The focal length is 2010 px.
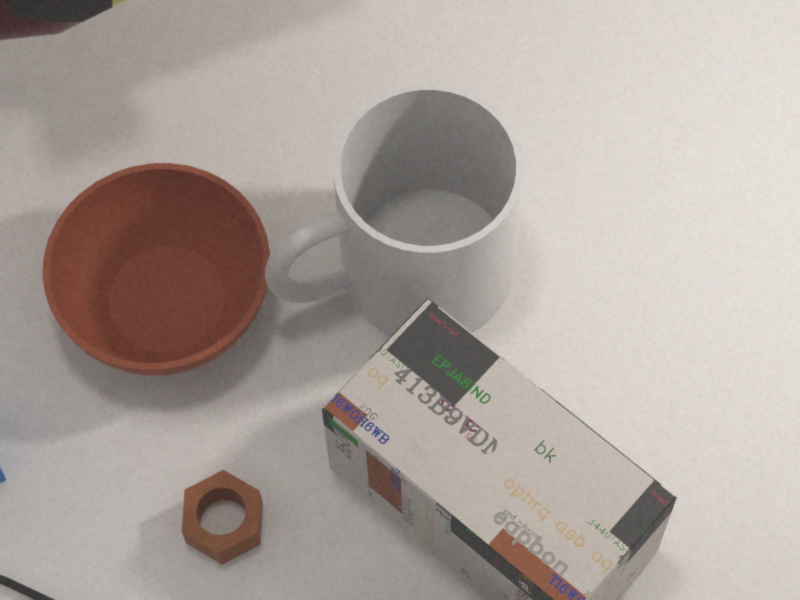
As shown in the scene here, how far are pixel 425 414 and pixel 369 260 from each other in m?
0.07

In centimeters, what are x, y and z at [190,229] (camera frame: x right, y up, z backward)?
(-9.5, 3.2, -90.7)

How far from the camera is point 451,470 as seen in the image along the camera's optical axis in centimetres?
79.3

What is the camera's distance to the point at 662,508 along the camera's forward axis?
78.6 centimetres

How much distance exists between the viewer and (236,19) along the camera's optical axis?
3.164ft

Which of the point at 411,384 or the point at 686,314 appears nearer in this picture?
the point at 411,384

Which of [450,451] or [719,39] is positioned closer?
[450,451]

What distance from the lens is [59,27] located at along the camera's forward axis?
0.88 metres

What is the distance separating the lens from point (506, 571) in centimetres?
78.8

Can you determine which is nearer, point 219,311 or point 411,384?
point 411,384

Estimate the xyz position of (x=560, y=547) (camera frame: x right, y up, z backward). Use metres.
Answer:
(0.062, -0.096, -0.780)

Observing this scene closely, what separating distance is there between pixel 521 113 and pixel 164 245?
17.8 cm

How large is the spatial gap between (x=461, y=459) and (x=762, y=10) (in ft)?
0.99

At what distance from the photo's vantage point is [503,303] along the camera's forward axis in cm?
90.2

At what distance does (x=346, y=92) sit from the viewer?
3.108ft

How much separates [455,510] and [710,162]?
0.781 feet

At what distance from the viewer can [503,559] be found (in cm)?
77.9

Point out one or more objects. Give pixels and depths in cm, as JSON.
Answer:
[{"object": "bowl", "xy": [156, 268], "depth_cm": 90.7}, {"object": "nut", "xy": [215, 493], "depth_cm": 85.6}]
